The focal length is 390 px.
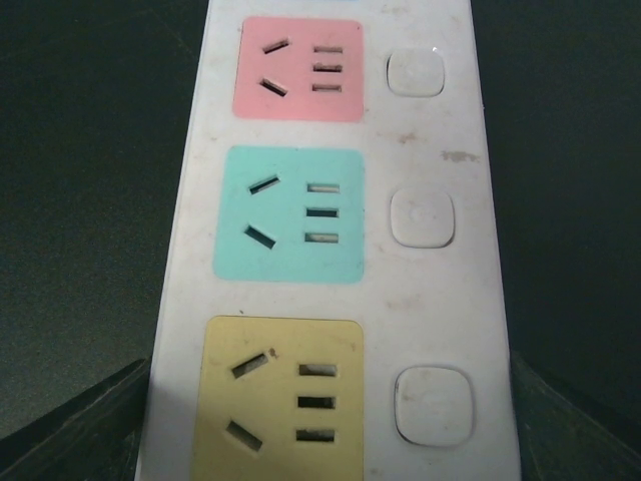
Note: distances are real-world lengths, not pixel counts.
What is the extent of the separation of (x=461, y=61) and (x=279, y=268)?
75 millimetres

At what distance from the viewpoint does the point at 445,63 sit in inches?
4.12

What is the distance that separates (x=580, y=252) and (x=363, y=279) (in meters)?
0.08

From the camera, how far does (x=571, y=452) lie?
6.7cm

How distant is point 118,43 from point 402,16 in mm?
101

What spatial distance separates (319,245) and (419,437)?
0.04 meters

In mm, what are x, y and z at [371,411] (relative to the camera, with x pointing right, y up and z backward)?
(11, -34, -79)

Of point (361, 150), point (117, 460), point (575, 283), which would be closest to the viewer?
point (117, 460)

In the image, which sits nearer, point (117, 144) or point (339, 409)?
point (339, 409)

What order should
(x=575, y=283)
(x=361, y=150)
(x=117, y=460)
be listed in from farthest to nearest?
(x=575, y=283), (x=361, y=150), (x=117, y=460)

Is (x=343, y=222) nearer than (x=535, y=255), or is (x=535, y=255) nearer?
(x=343, y=222)

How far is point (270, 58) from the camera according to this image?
103mm

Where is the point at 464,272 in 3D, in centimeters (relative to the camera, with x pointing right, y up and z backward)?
(3.4, -0.7, -8.9)

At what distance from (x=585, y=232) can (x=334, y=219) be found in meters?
0.09

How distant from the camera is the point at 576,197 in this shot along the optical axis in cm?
12.4

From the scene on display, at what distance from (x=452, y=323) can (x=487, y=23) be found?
12.1 centimetres

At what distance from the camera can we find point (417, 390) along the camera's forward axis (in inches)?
3.17

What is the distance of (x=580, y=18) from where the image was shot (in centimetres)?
14.7

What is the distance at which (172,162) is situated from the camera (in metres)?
0.13

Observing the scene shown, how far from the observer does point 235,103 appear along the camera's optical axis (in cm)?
9.9

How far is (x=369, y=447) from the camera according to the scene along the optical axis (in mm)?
76

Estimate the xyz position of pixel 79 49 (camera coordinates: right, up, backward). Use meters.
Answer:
(-0.085, 0.069, -0.139)

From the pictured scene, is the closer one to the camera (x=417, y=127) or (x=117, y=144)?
(x=417, y=127)
